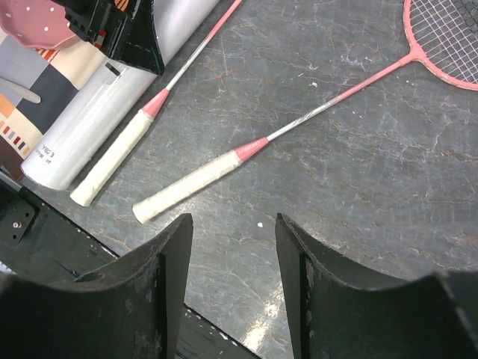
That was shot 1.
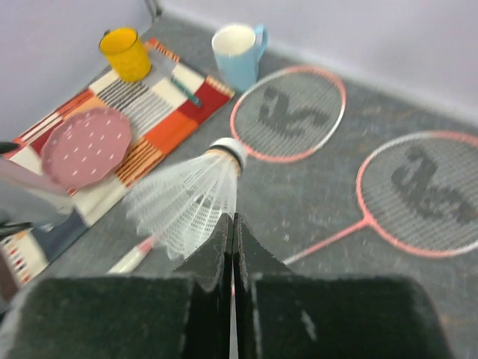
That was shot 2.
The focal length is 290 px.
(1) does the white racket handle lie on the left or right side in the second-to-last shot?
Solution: Left
